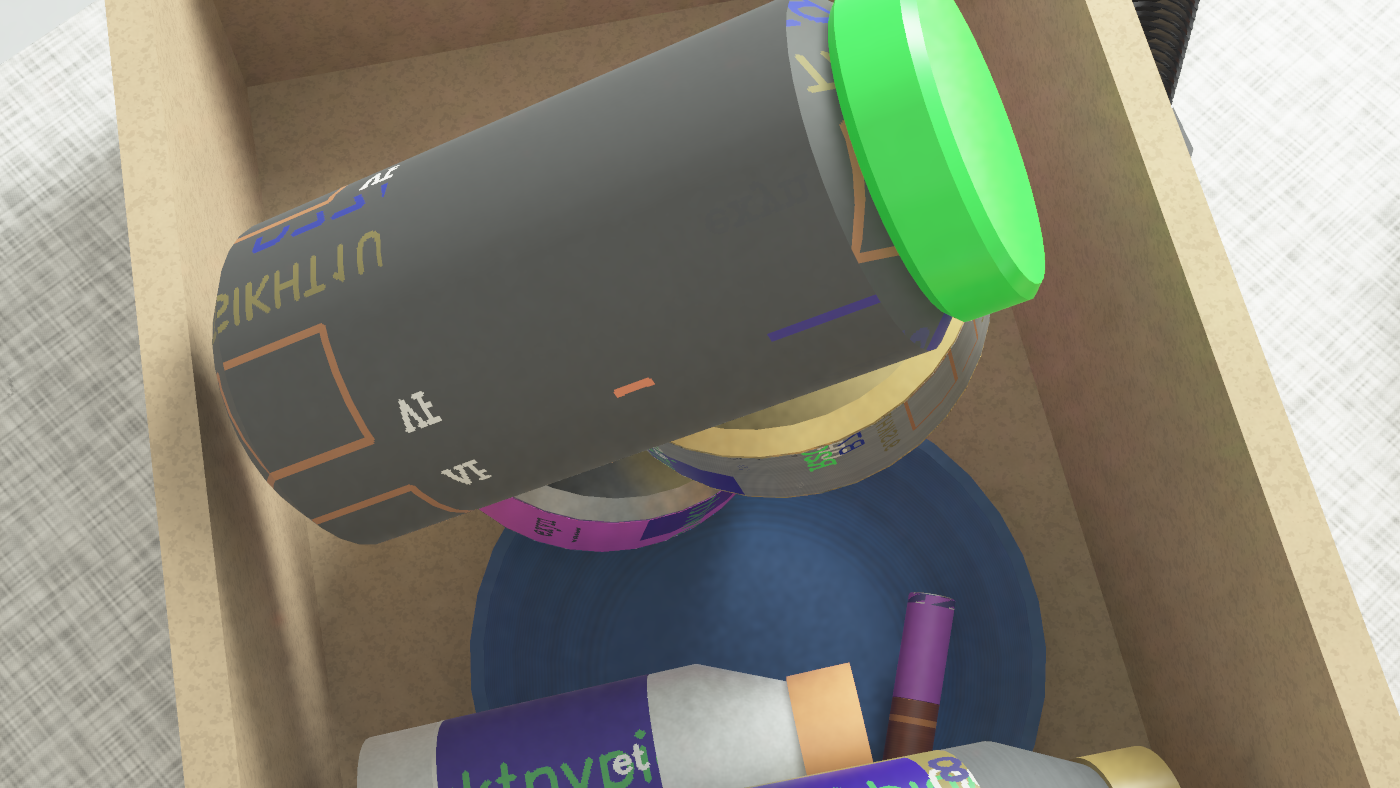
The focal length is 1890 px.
Quick one: depth of the jar seen at (627, 264)?
1: 1914 mm
2: 296 mm
3: 551 mm
4: 1027 mm
Answer: 2
What distance is the surface at (281, 434) from the camera at?
1: 506 mm
2: 321 mm
Answer: 2
How far apart are the surface at (1314, 711) and the jar seen at (627, 264) in real space, point to point?
1: 227 mm
2: 144 mm
Answer: 2
